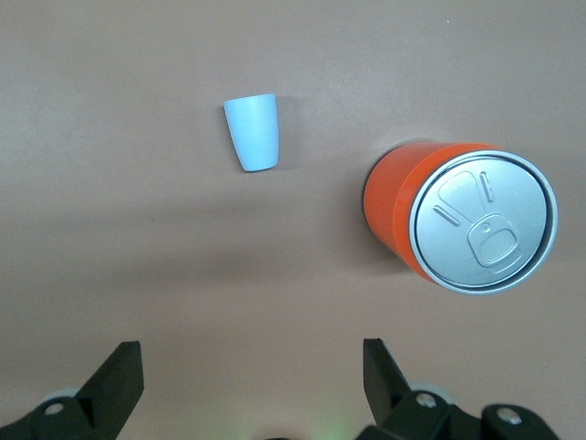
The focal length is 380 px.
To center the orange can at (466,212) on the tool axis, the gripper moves 0.22 m right and 0.03 m up.
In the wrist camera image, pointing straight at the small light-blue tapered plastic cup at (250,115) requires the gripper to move up.
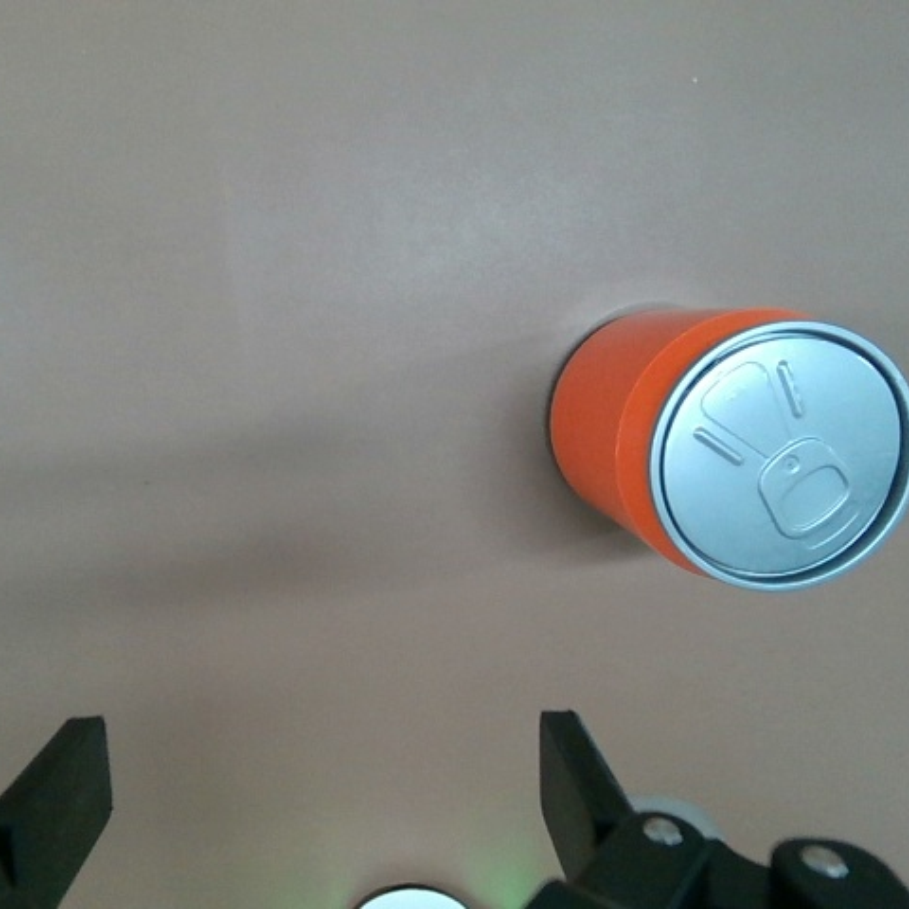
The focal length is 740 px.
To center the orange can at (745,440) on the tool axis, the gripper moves 0.23 m right and 0.04 m up.
